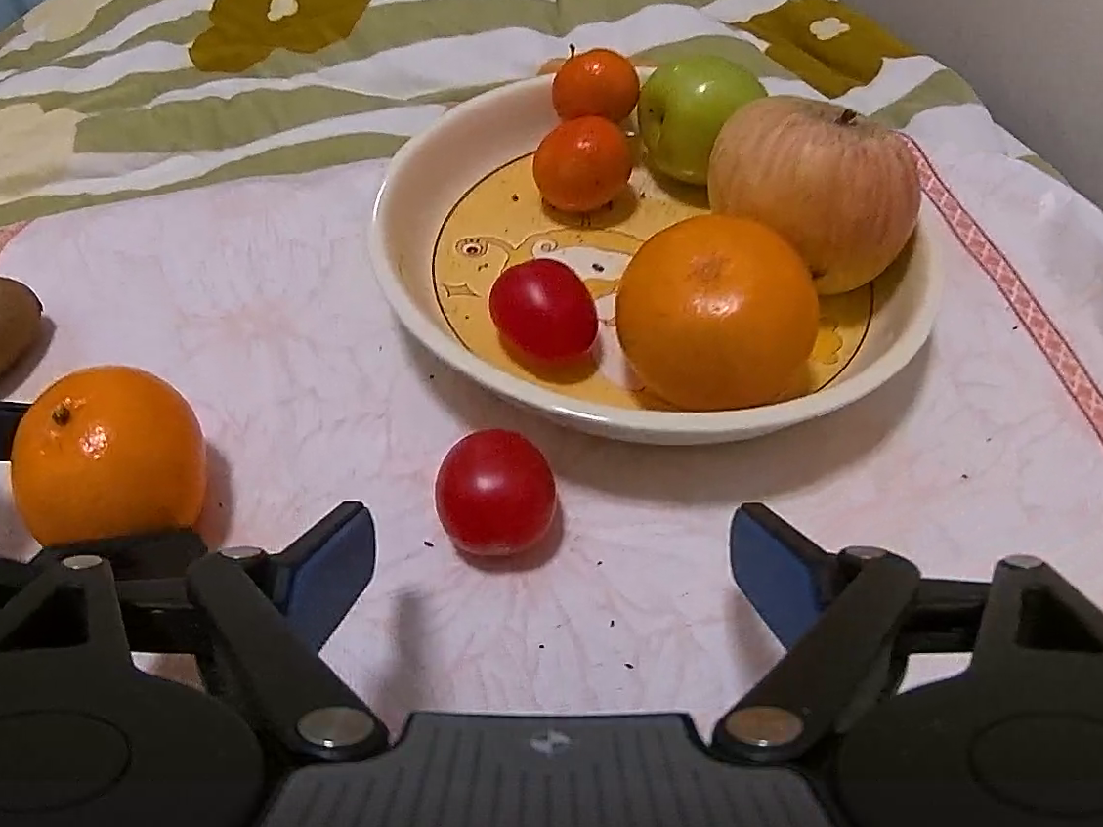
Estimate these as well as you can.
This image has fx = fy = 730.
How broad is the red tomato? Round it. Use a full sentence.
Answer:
The estimated width of the red tomato is 3 cm.
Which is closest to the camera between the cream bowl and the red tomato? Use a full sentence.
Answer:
Between the cream bowl and the red tomato, the one closer to the camera is the red tomato.
